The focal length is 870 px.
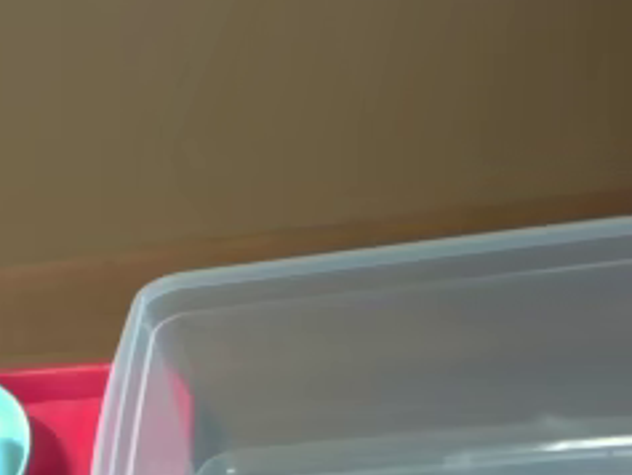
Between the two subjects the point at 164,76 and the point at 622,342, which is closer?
the point at 622,342

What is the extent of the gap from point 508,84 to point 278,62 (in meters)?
0.15

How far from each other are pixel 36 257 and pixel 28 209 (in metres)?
0.04

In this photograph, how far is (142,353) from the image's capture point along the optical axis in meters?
0.30

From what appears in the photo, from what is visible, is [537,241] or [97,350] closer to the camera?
[537,241]

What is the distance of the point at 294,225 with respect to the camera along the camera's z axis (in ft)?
2.07

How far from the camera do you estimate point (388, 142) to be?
61.1 centimetres

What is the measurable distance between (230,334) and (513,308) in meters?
0.11

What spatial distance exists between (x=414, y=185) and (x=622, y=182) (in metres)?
0.13

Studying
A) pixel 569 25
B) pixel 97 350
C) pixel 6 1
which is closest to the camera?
pixel 97 350

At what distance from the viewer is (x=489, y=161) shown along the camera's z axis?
0.62m

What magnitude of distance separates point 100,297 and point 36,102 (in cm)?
14.4

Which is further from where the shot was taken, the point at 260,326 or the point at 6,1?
the point at 6,1

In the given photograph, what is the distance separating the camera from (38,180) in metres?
0.60

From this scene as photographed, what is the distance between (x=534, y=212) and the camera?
2.046 ft

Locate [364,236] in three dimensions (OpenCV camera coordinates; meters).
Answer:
(0.029, 0.000, 0.613)

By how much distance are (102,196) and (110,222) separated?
22 mm

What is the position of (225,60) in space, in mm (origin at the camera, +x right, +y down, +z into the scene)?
(-61, -117, 577)

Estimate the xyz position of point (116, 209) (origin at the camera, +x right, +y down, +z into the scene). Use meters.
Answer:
(-0.145, -0.021, 0.614)

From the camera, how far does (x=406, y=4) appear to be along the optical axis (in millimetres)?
574

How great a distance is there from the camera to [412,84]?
596mm

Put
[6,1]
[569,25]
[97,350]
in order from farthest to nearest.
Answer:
[569,25] → [6,1] → [97,350]

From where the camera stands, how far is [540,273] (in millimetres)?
355
